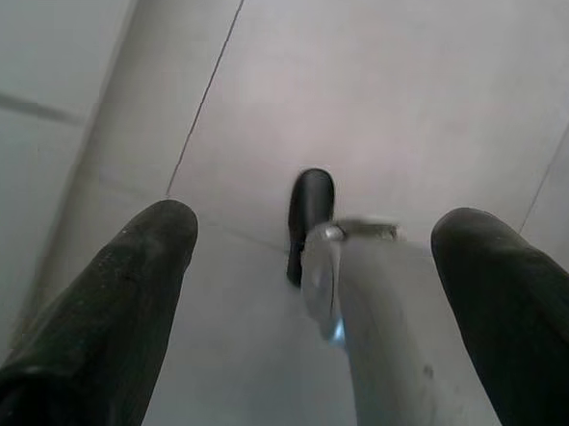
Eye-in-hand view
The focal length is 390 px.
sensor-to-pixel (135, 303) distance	6.4 cm
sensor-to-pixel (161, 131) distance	59.8 cm
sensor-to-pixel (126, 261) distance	7.0 cm
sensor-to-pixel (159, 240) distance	8.1 cm
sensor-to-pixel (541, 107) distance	63.5 cm
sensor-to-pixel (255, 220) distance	62.5 cm
